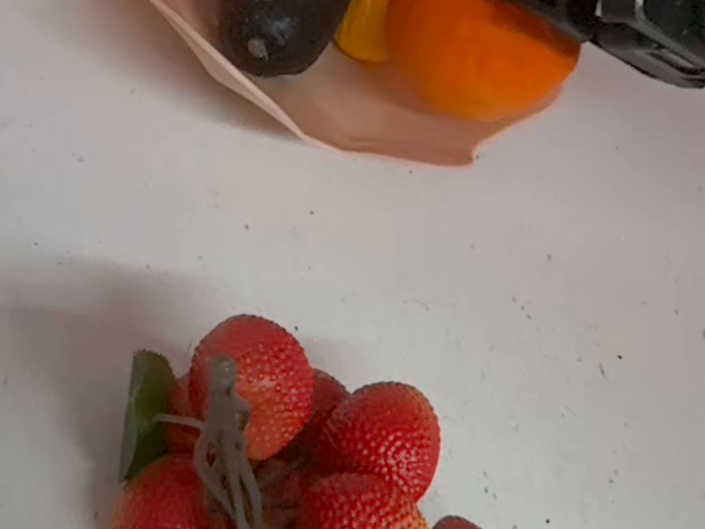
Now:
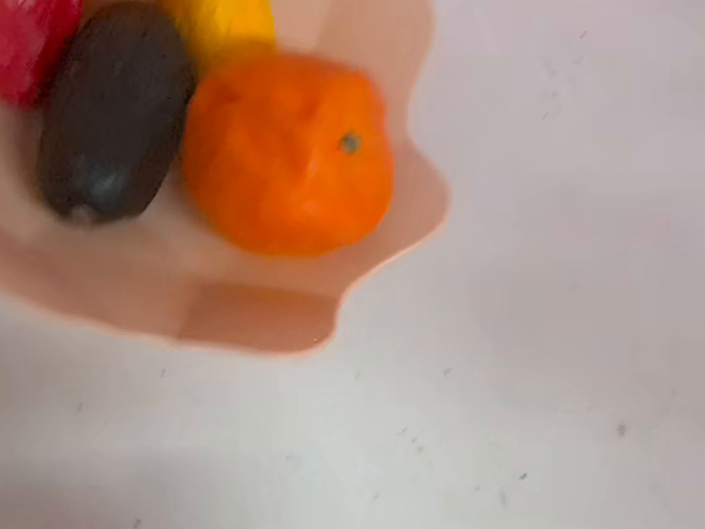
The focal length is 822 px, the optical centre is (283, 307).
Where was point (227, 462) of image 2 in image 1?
[367, 295]
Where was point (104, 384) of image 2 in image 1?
[266, 213]
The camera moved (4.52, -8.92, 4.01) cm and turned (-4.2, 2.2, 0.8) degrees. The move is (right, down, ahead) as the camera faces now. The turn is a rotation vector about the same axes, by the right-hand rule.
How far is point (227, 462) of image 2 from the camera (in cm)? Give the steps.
In image 1: (367, 295)
Lens distortion: small, but non-square pixels can throw off triangulation
Depth by eye ≈ 32.4 cm
